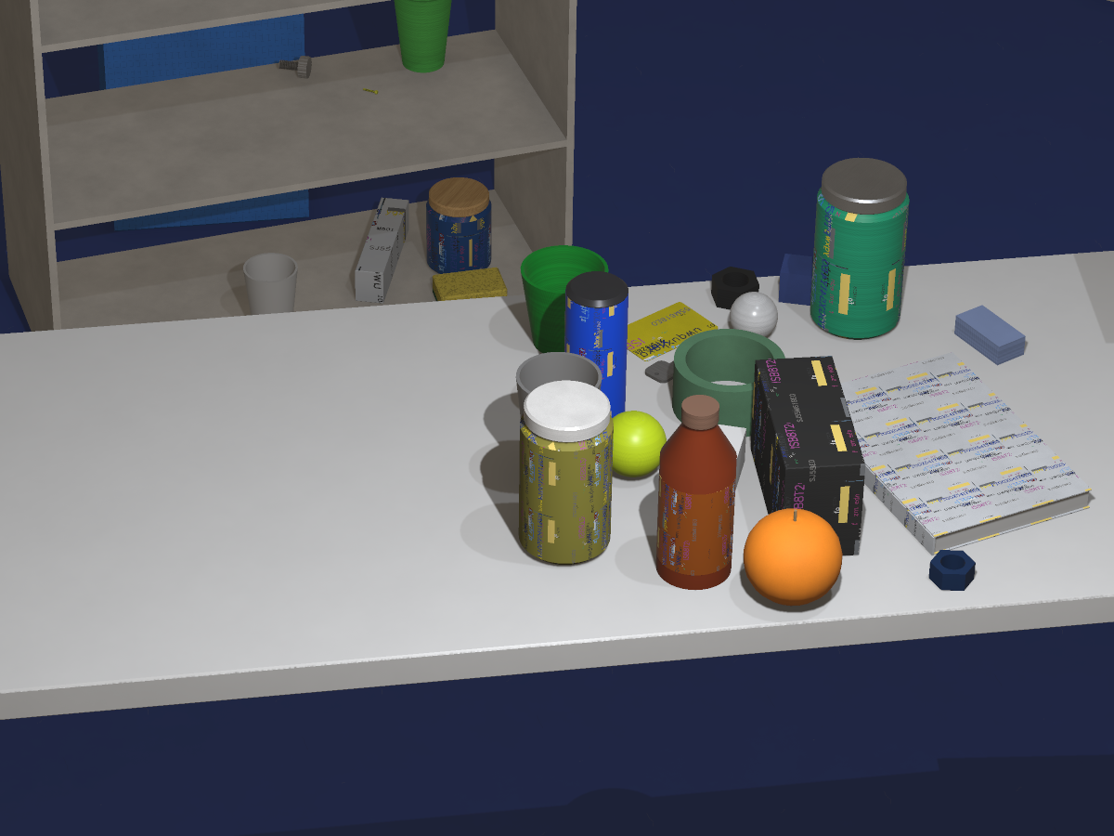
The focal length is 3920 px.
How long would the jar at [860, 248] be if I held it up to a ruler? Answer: 0.5ft
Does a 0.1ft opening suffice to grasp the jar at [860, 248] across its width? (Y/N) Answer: N
